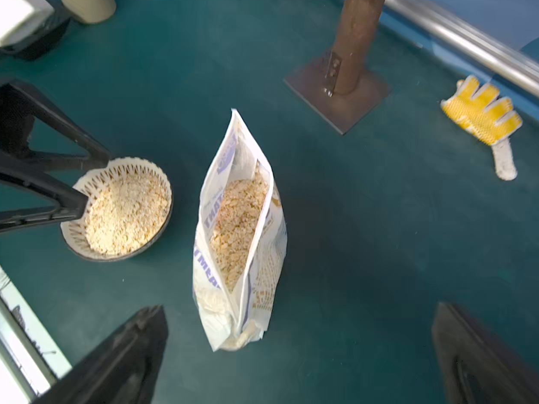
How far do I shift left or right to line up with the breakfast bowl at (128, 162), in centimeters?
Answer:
left 20.7 centimetres
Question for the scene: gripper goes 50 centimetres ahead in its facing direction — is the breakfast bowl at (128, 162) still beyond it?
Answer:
no
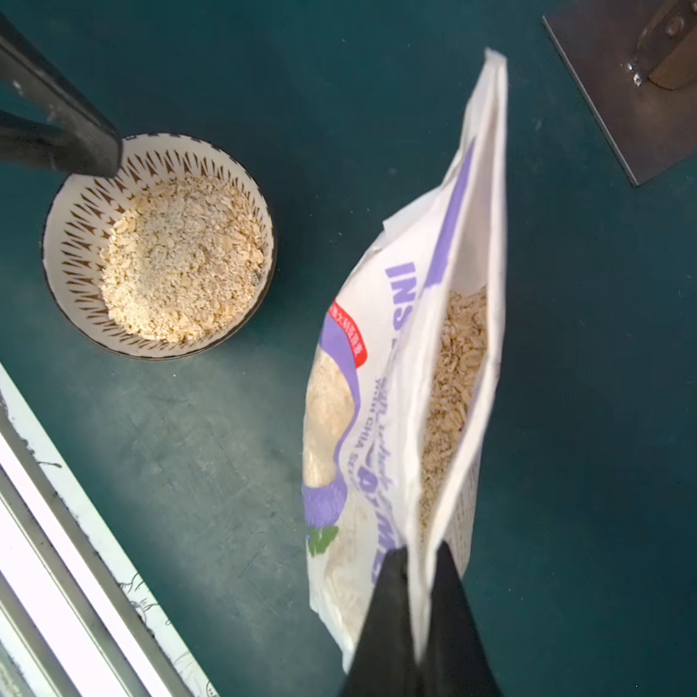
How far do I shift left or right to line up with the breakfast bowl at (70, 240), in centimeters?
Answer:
left 17.2 centimetres
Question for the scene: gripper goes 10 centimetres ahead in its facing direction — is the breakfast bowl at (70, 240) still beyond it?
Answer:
yes
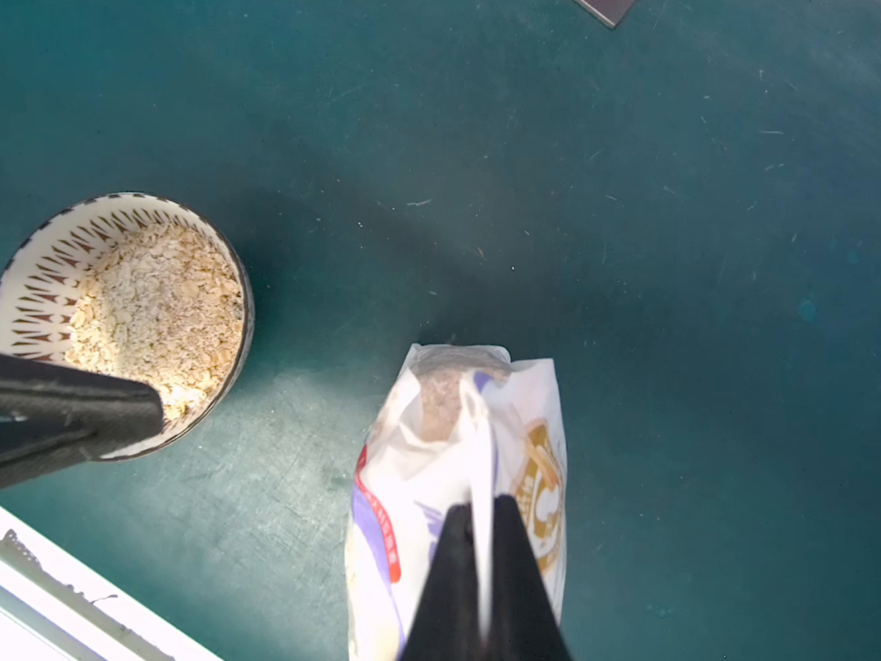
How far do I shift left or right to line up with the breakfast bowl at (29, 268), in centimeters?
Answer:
left 20.6 centimetres
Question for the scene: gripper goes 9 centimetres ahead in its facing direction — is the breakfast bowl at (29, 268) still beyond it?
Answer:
yes
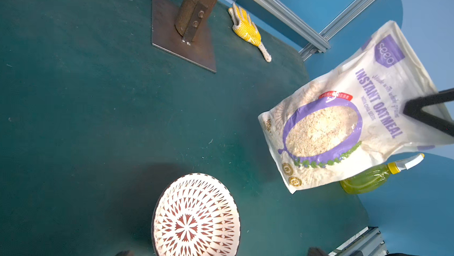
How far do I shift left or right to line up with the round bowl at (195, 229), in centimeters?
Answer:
left 3.5 centimetres
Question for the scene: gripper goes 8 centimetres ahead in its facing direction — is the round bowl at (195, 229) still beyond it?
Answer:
yes
